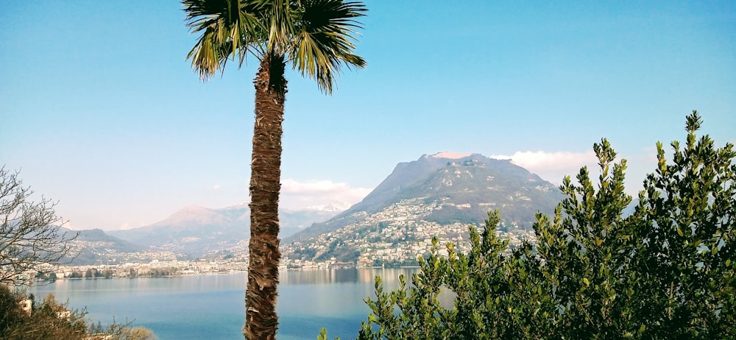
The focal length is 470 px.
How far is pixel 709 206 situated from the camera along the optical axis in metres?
7.14

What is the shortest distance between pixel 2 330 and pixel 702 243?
1659 cm

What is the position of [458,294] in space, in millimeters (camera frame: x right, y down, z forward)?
(1538, 2111, 8008)

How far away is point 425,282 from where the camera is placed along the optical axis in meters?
7.95

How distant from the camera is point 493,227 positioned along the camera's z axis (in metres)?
8.57

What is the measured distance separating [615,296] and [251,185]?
17.9ft

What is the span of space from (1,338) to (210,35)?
11056 mm

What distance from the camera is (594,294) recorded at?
6988mm

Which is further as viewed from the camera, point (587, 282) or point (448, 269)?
point (448, 269)

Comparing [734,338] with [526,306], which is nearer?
[734,338]

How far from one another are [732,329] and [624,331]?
1.22 m

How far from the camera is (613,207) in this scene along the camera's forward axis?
25.0 ft

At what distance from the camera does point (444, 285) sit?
8.44 metres

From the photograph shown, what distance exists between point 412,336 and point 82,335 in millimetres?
14808

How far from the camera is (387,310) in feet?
25.1

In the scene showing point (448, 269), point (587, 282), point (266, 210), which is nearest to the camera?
point (266, 210)

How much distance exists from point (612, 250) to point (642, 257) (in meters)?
0.45

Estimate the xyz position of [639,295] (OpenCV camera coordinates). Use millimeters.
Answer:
(4045, 1872, 7059)

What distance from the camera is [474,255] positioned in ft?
28.2

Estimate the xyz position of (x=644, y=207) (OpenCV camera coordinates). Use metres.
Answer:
(4.50, 0.61, 7.71)

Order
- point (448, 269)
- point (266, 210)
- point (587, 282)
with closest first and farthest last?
point (266, 210), point (587, 282), point (448, 269)

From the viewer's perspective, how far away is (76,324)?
1725 cm

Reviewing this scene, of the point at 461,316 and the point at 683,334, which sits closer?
the point at 683,334
